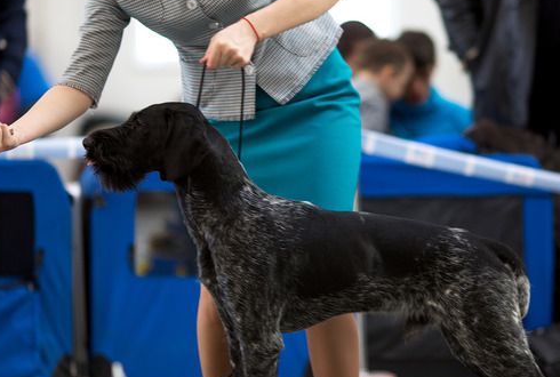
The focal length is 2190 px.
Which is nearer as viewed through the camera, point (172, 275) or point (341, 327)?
point (341, 327)

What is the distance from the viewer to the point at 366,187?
9085mm

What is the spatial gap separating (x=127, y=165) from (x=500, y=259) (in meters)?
0.96

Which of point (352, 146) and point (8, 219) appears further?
point (8, 219)

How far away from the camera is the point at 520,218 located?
29.9 feet

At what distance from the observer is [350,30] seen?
39.2 feet

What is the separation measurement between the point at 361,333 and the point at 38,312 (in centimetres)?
133

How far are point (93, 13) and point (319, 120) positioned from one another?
1.99 ft

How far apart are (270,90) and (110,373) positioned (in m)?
3.71

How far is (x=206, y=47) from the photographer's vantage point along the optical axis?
523 cm

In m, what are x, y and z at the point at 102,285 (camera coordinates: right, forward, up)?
(-0.71, 8.76, -0.39)

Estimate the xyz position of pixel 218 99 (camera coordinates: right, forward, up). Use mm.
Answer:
(-147, 5253, 213)

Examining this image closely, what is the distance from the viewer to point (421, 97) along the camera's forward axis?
11.4m

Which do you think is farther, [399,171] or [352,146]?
[399,171]

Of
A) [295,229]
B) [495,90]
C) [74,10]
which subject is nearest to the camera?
[295,229]

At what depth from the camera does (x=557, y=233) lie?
9503mm

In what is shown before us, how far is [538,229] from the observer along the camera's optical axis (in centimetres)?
911

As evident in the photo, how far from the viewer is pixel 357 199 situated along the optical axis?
29.3 feet

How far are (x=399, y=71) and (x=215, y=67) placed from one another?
5.80 m

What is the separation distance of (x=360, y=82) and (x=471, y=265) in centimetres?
505

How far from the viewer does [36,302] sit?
8616mm

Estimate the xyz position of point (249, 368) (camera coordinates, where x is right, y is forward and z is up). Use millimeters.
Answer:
(-65, 4696, -387)

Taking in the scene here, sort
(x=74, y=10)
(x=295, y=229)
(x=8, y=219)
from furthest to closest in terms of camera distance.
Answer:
(x=74, y=10) > (x=8, y=219) > (x=295, y=229)
